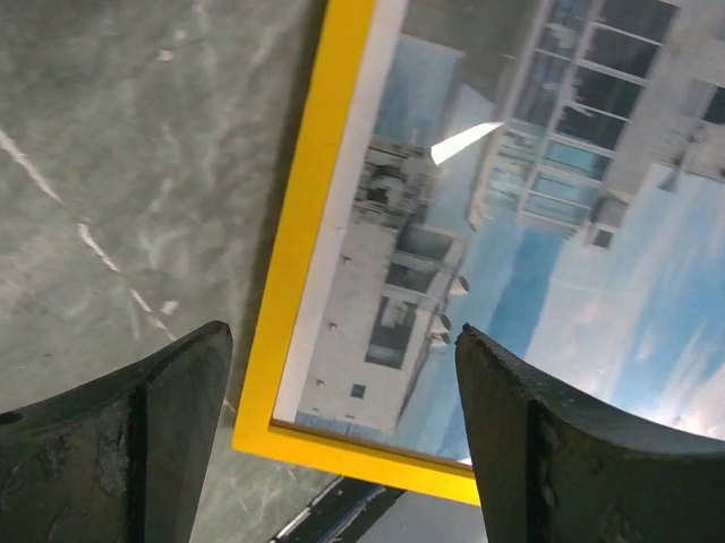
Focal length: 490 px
Prompt: Find the distance between point (570, 92) and the camera.
Response: 9.9 in

Prompt: Depth estimate for point (611, 131), please.
Response: 10.1 in

Prompt: Who's farther from the camera here, point (103, 358) or point (263, 481)?
Response: point (263, 481)

Prompt: Answer this for the image: point (272, 506) closer to the camera than point (444, 197)? (Y/N)
Response: N

Prompt: Give the depth of point (377, 270) relative to the camera.
Response: 11.1 in

